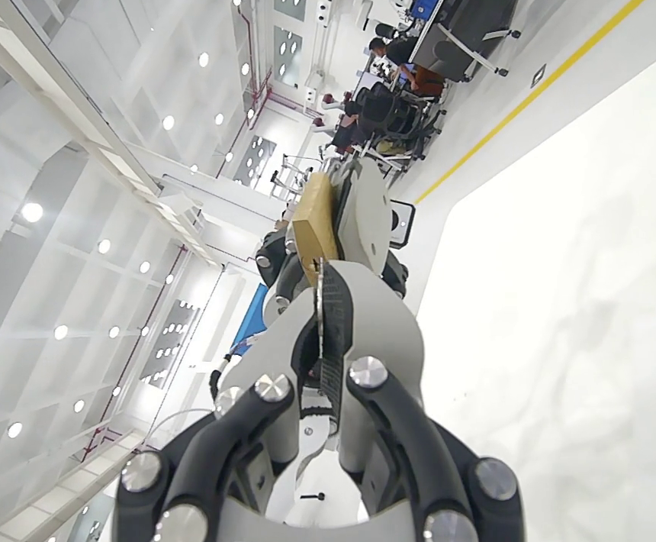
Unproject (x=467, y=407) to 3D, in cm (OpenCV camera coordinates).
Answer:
(16.2, 15.5, 42.0)

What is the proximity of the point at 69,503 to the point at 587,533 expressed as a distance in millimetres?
6322

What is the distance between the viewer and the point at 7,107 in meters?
2.75

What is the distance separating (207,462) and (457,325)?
49.9 centimetres

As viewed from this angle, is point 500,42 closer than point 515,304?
No

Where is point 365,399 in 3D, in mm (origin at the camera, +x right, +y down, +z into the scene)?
(9, 28, 80)

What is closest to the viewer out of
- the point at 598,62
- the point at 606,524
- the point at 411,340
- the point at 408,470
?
the point at 408,470

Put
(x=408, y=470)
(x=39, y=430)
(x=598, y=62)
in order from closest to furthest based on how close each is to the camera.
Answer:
1. (x=408, y=470)
2. (x=598, y=62)
3. (x=39, y=430)

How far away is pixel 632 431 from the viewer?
23.3 cm

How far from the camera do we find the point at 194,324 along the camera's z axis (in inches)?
247.35

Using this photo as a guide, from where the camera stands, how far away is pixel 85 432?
5.18 meters

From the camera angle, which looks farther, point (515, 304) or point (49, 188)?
point (49, 188)

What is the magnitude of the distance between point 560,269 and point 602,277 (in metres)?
0.05

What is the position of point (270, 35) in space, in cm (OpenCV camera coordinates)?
(-93.6, -395.8, 607.7)

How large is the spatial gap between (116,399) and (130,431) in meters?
0.58

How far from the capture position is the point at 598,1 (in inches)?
76.45

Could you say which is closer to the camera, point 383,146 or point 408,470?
point 408,470

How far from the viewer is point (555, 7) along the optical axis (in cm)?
248.5

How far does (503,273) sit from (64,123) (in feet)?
13.76

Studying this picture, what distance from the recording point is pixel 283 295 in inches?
8.11

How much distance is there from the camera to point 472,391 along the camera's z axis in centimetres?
42.6

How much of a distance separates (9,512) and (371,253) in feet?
21.14

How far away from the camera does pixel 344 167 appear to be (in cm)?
16.1
